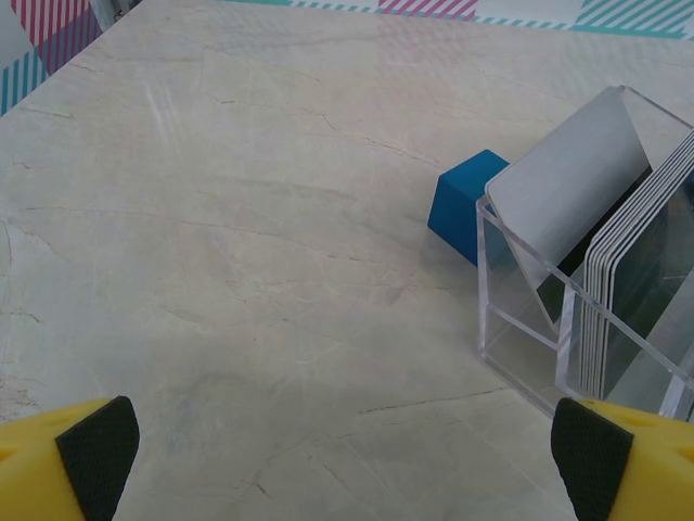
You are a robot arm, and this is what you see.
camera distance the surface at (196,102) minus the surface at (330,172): 42 mm.
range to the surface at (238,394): 155 mm.
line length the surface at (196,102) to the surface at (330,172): 111 mm.
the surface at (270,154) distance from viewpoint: 241 mm.
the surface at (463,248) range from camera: 192 mm.
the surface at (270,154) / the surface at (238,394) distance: 139 mm.
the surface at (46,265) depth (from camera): 192 mm.
